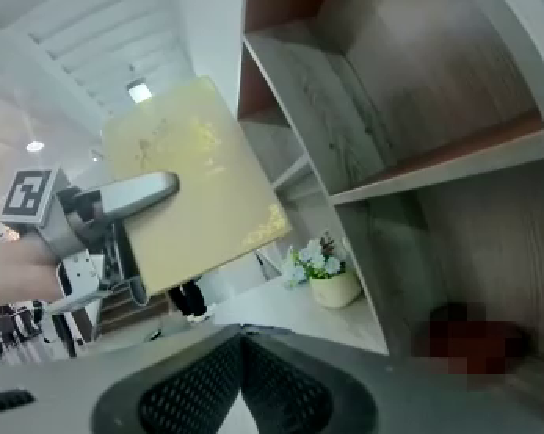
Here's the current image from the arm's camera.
**Question:** depth from camera for pixel <262, 69>
In millimeters, please. A rough figure will do. Tell me briefly.
**Answer:** 301 mm from the camera.

**Question:** Give the depth of pixel <456, 137> relative to the camera. In millimeters, please. A rough figure will do. Tell me briefly.
**Answer:** About 230 mm from the camera.

**Question:** Compare the depth of pixel <179, 57> and pixel <149, 209>. Which is farther? Tell me briefly.
**Answer:** I'd go with pixel <179, 57>.

